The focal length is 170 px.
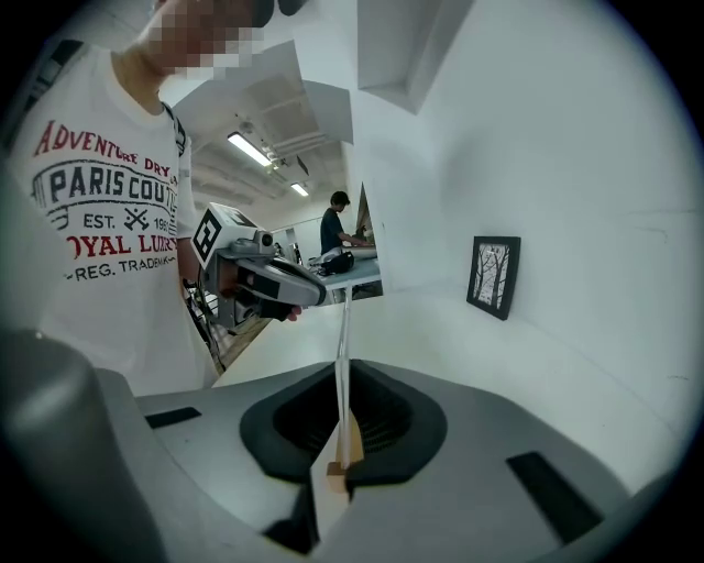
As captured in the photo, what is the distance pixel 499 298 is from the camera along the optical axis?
252 mm

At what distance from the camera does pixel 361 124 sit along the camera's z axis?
0.41m

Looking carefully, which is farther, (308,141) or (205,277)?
(308,141)

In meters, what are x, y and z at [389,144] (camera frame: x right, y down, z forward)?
(0.124, -0.415, 0.421)

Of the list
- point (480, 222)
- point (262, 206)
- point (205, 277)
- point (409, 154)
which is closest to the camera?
point (205, 277)

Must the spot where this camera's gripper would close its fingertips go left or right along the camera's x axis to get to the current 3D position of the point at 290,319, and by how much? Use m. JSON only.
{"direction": "left", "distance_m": 0.076}

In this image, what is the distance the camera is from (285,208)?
4995 mm

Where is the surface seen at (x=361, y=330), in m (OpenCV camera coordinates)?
(0.026, 0.111, 0.355)

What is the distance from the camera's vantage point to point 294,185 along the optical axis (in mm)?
4045

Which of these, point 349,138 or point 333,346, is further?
point 349,138

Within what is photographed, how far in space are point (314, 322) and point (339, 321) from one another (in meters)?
0.07

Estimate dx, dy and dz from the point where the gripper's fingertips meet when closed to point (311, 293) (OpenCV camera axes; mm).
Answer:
(-34, -39, 70)

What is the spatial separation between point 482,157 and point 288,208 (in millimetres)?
5661

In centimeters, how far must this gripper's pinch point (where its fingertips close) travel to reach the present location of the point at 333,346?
22.5

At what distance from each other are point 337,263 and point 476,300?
868mm

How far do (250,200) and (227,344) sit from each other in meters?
4.71

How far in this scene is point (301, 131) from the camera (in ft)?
7.60

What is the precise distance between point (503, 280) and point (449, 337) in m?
0.15

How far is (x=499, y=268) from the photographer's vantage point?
252 mm

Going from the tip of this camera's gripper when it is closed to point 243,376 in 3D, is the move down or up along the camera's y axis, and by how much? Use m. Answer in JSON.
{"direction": "down", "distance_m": 0.133}

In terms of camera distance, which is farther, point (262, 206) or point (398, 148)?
point (262, 206)

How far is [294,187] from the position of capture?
13.745ft

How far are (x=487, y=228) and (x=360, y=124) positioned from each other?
0.49 meters

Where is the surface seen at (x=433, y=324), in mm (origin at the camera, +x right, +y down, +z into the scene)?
(170, 91, 309)

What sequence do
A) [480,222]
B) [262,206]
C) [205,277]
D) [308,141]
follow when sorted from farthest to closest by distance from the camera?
[262,206] → [308,141] → [480,222] → [205,277]

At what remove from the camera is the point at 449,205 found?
1.315 ft

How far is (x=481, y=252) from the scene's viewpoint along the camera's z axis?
0.980 feet
